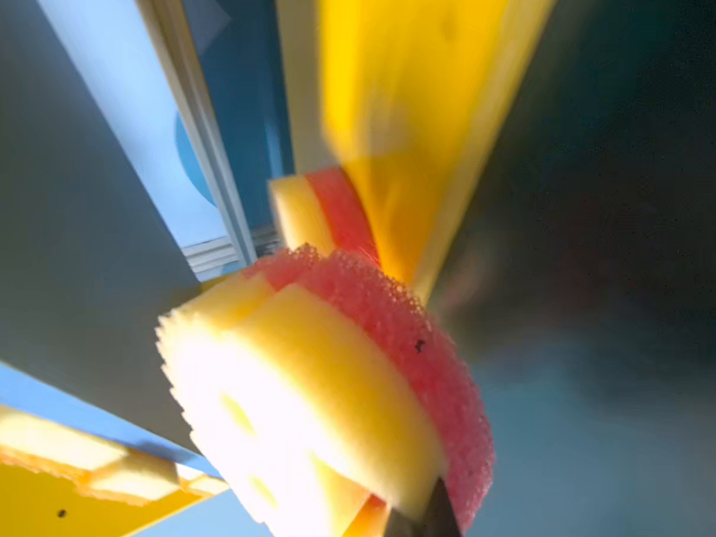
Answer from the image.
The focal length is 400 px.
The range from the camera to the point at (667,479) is 3.4 in.
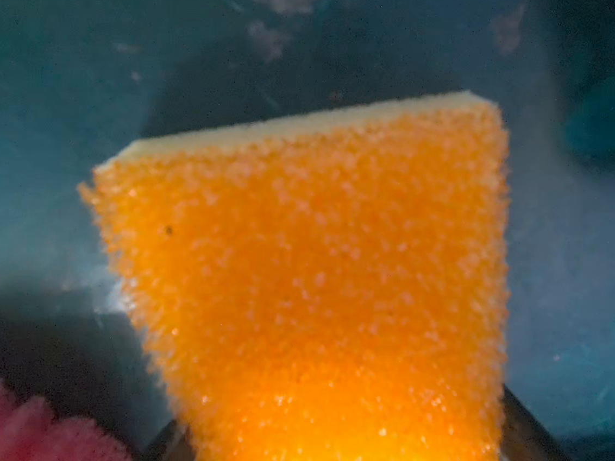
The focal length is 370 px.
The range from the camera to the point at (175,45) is 2.8 in.
